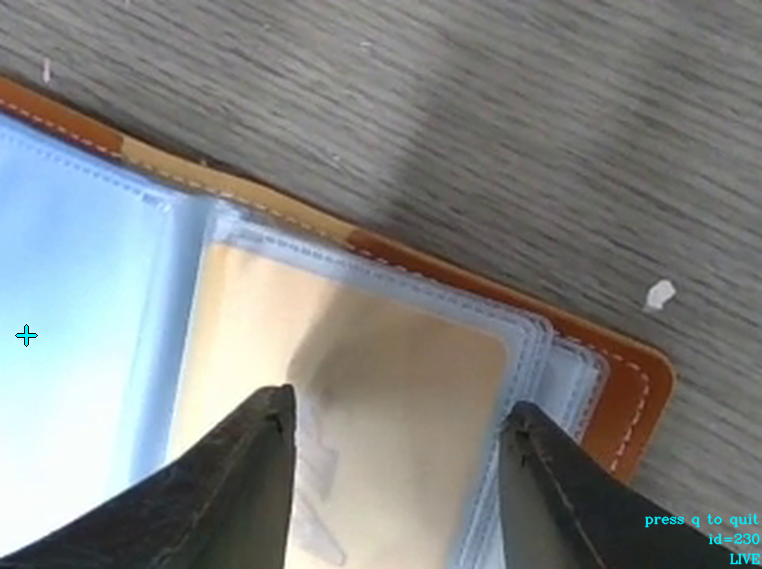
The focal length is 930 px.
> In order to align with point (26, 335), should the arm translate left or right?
left
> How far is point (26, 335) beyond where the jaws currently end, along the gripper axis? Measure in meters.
~0.025m
